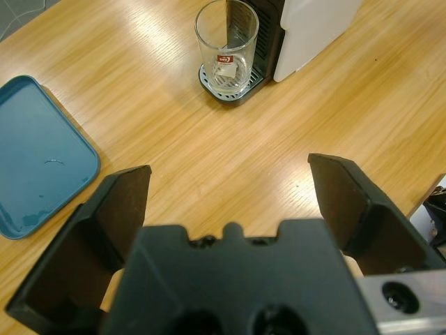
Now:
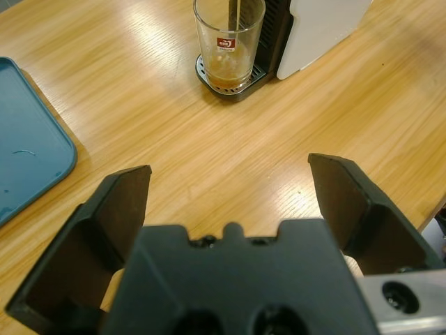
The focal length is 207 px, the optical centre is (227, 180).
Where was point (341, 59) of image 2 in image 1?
[335, 57]
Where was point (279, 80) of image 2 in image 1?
[276, 82]
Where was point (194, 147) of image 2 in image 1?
[201, 149]
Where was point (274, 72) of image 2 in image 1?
[271, 76]
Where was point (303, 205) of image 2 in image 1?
[301, 197]
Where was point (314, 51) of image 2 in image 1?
[308, 53]
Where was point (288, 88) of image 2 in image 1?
[286, 89]
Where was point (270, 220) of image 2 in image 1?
[271, 212]
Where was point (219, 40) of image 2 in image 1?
[219, 56]
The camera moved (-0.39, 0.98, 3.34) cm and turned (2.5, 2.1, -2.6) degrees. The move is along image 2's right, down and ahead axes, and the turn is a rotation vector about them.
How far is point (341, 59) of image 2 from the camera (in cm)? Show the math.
Same point in image 1: (335, 57)
Lens distortion: small
Corrected for the turn = (335, 57) rotated by (-2.5, -2.1, 2.6) degrees = (328, 76)
Parallax in y = 76 - 59 = 17 px
Pixels from centre = 76 - 180 = -104 px
Depth = (focal length * move down - pixels from centre * move ahead) / parallax = (207 * 0.98 - (-104) * 3.34) / 17 = (202.86 - (-347.36)) / 17 = 550.22 / 17 = 32.4 cm
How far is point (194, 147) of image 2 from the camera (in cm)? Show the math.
Same point in image 1: (201, 149)
Lens distortion: small
Corrected for the turn = (201, 149) rotated by (-2.5, -2.1, 2.6) degrees = (195, 157)
Parallax in y = 157 - 147 = 10 px
Pixels from centre = 157 - 180 = -23 px
Depth = (focal length * move down - pixels from centre * move ahead) / parallax = (207 * 0.98 - (-23) * 3.34) / 10 = (202.86 - (-76.82)) / 10 = 279.68 / 10 = 28.0 cm
